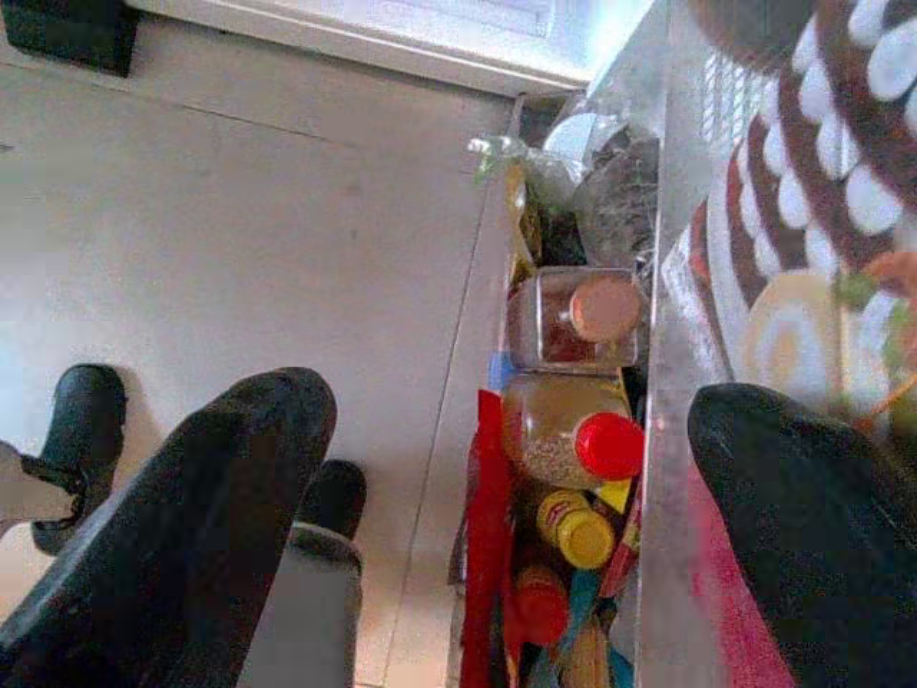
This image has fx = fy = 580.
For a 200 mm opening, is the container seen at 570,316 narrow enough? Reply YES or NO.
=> YES.
